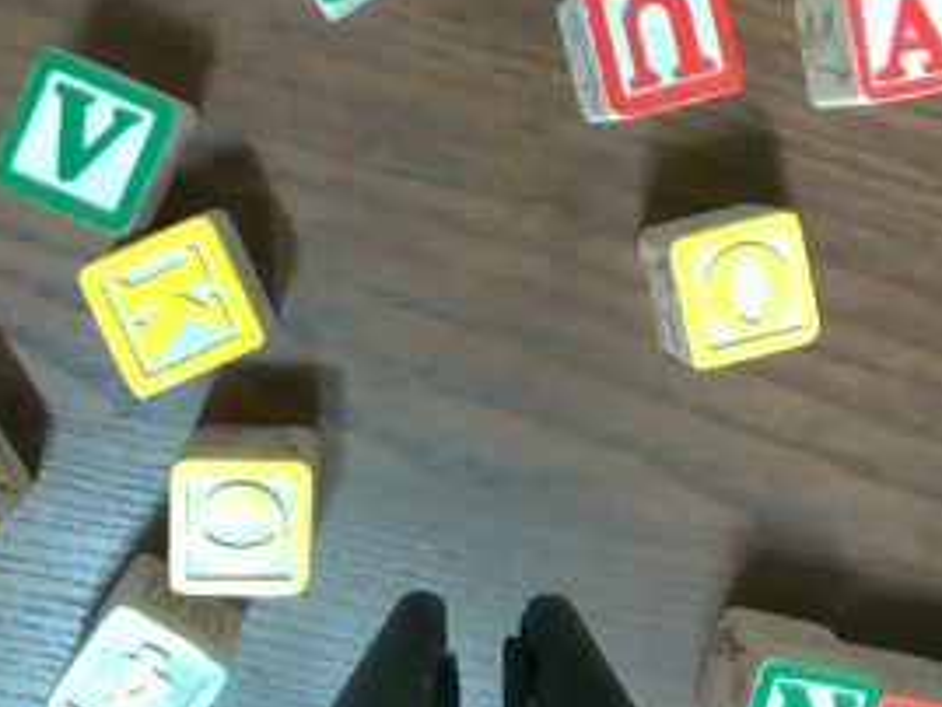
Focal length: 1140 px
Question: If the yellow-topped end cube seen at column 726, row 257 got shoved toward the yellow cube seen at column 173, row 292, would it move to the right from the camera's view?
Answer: No.

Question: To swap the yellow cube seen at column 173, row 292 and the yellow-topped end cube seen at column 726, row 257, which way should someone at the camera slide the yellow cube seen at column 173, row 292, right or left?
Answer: Right.

